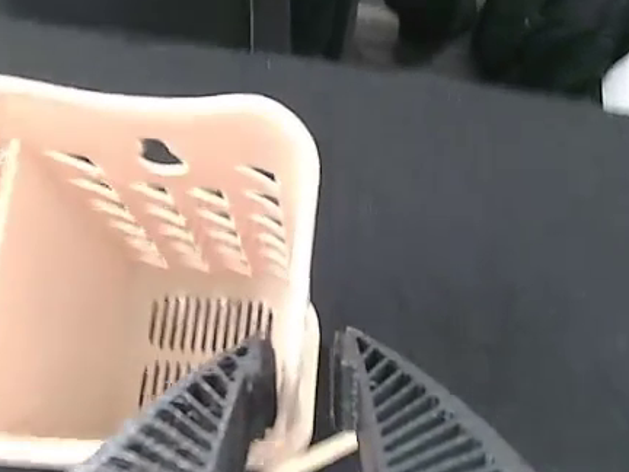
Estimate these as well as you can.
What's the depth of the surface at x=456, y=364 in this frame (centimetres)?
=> 28.6cm
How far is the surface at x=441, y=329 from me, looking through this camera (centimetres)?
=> 29.4cm
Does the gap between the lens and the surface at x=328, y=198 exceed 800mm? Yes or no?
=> No
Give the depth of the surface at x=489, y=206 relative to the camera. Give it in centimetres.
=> 32.9cm
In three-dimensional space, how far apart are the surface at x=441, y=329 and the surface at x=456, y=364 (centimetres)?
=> 1.7cm
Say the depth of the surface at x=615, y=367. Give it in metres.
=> 0.283m
